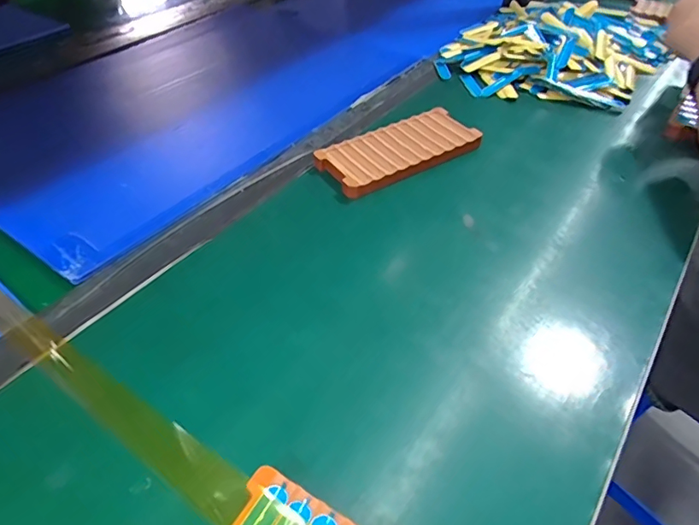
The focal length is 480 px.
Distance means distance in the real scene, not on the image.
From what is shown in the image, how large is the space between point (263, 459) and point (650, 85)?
2.213ft

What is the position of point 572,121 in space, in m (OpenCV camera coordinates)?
(0.270, -0.170, 0.577)

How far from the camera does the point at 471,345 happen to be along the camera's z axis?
0.36 meters

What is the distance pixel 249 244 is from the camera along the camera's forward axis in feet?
1.38

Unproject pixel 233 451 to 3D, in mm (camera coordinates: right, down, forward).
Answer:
(-74, 120, 303)

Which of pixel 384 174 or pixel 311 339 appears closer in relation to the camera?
pixel 311 339

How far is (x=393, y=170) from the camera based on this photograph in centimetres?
48.8

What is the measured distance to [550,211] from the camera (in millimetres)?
462

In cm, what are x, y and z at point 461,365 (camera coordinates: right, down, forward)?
(8.1, 7.5, 34.7)

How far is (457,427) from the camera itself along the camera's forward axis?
0.31 metres

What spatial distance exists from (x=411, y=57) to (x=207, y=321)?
0.55 metres

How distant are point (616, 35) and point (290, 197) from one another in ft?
1.82

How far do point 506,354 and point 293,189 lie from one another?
261 millimetres

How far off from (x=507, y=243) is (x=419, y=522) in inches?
9.91

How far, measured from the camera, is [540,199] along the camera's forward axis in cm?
47.5

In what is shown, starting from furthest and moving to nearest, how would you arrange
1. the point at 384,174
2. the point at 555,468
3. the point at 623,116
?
the point at 623,116, the point at 384,174, the point at 555,468

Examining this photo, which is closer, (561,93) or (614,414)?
(614,414)

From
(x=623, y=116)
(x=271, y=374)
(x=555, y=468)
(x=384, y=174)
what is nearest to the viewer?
(x=555, y=468)

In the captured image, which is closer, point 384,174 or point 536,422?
point 536,422

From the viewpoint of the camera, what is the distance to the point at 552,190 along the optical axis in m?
0.49

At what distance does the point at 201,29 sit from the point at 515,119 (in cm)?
72.9

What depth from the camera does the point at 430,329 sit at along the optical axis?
370mm

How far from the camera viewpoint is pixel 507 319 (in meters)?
0.38
